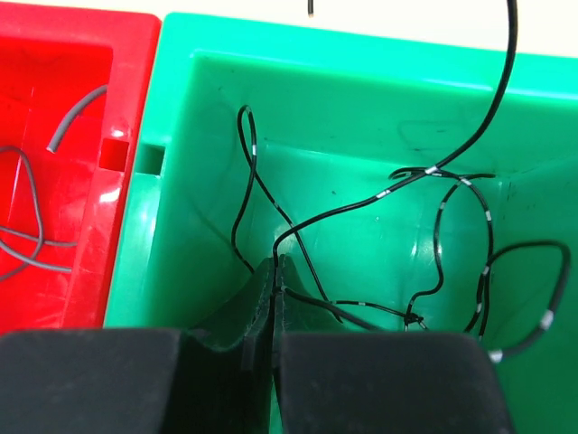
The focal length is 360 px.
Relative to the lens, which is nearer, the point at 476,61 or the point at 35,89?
the point at 476,61

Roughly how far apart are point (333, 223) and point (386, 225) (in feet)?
0.071

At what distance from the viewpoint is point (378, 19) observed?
0.153 m

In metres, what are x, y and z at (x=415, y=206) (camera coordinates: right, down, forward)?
(0.051, -0.005, 0.145)

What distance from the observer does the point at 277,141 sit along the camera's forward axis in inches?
5.69

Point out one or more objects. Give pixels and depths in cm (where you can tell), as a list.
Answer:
- green bin [361,46]: 7.6 cm
- black wire [379,193]

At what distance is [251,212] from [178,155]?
0.228 feet

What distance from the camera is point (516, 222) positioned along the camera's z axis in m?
0.121

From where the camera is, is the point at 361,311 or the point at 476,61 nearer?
the point at 476,61

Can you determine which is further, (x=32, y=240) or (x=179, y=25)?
(x=32, y=240)

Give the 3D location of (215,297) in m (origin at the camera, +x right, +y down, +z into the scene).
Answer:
(-0.026, 0.027, 0.122)

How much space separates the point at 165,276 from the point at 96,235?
1.9 cm

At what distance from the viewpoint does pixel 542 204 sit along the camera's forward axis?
0.352 feet

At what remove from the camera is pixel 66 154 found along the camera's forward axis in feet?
0.549

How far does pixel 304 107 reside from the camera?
0.099 meters

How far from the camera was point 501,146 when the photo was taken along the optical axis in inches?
3.99

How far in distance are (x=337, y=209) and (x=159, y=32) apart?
0.090 m

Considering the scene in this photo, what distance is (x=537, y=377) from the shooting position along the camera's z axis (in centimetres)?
9.7
